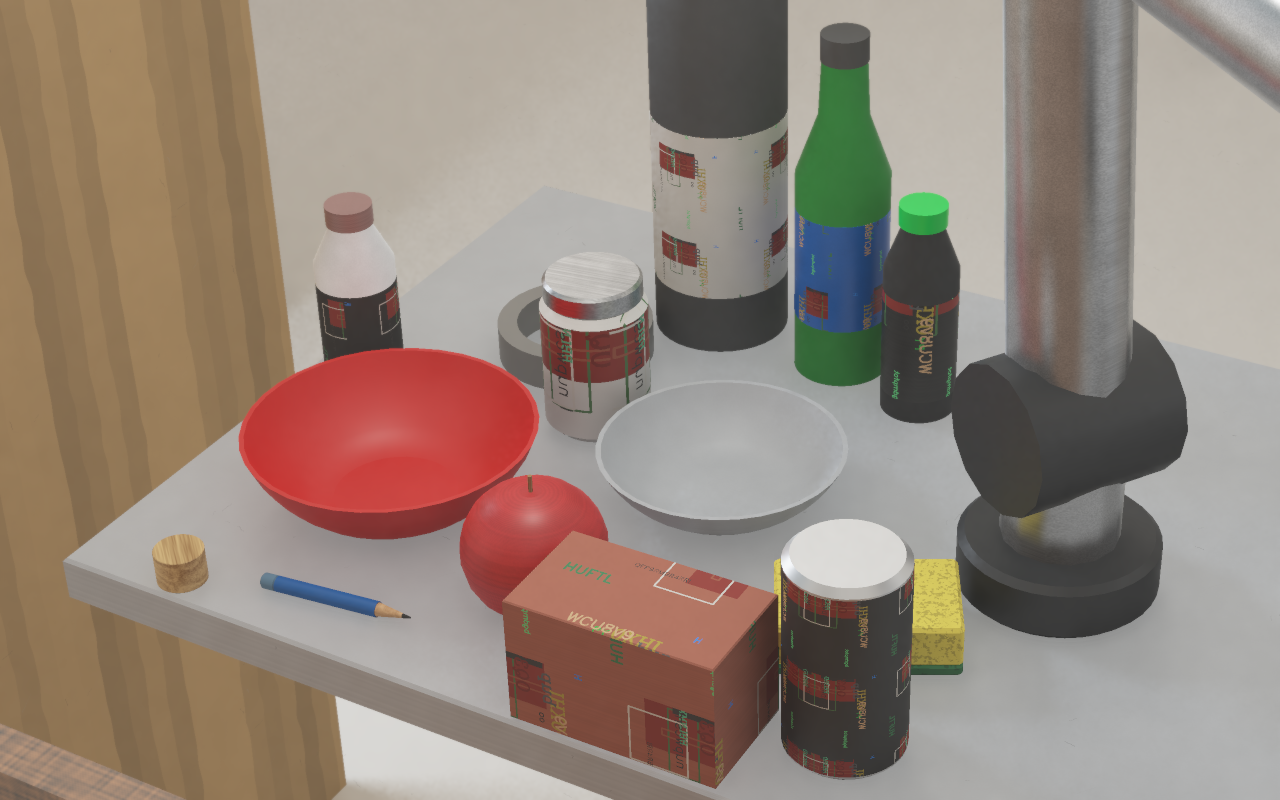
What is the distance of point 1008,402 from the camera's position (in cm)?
130.4

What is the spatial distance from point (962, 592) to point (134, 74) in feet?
2.546

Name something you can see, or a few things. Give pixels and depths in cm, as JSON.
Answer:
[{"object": "bowl", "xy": [389, 440], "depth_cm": 153.3}, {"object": "bottle", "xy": [355, 281], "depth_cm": 153.5}]

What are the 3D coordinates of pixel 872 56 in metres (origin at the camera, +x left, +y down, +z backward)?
(-0.343, -0.506, -3.659)

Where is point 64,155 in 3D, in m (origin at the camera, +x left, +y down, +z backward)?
(0.410, -0.174, -1.769)

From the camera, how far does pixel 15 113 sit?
1714 millimetres

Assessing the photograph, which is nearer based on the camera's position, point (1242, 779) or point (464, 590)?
point (1242, 779)

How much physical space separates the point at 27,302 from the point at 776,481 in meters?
0.605

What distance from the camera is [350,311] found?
154.7 centimetres

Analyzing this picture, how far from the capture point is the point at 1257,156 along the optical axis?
3352mm

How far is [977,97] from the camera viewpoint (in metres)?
3.532

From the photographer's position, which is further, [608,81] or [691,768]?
[608,81]

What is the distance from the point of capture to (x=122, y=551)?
1455 millimetres

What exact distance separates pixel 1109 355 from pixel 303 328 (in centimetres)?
187.3

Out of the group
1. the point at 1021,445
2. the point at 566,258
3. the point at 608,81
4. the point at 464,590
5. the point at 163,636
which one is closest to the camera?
the point at 1021,445

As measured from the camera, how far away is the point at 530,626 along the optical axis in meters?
1.274

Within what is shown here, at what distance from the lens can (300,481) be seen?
4.889 ft

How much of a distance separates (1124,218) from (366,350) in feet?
1.697
